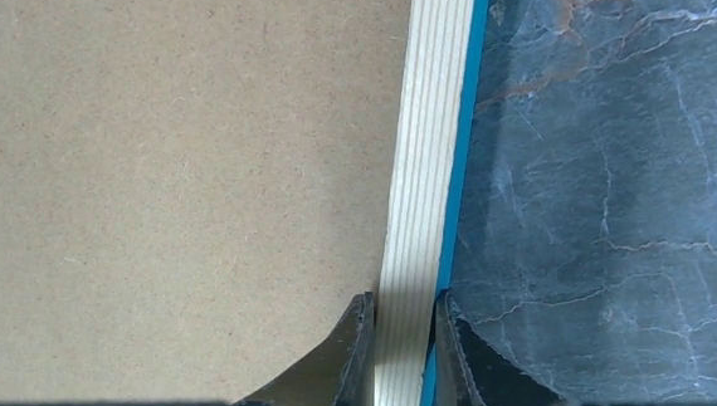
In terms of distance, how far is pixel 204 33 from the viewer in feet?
0.546

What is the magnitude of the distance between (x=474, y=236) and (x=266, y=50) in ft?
0.258

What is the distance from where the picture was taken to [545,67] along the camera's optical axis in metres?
0.138

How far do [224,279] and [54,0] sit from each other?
10.3 cm

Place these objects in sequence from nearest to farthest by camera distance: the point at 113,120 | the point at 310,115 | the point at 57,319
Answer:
the point at 310,115 < the point at 113,120 < the point at 57,319

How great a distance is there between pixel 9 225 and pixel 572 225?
0.635 feet

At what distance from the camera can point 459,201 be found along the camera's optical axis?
14.5cm

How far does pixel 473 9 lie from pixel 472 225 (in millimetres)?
56

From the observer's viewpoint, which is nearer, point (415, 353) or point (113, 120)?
point (415, 353)

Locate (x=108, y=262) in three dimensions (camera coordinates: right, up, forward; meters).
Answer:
(-0.085, -0.021, 0.194)

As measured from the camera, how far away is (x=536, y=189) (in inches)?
5.61

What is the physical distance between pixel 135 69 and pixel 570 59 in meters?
0.129

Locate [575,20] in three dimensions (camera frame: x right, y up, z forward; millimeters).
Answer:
(54, 46, 134)

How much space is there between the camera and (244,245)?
175 millimetres

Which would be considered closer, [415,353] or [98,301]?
[415,353]

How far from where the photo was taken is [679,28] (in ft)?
0.414

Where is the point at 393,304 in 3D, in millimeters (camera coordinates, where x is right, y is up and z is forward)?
(10, -27, 144)

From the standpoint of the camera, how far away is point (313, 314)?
0.555 feet

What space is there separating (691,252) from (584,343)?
3.7 centimetres

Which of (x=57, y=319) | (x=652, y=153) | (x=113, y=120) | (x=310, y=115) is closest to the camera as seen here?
(x=652, y=153)

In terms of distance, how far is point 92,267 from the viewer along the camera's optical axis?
19.6 cm

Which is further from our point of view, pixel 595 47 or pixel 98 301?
pixel 98 301

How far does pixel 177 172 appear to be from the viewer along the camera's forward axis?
177mm
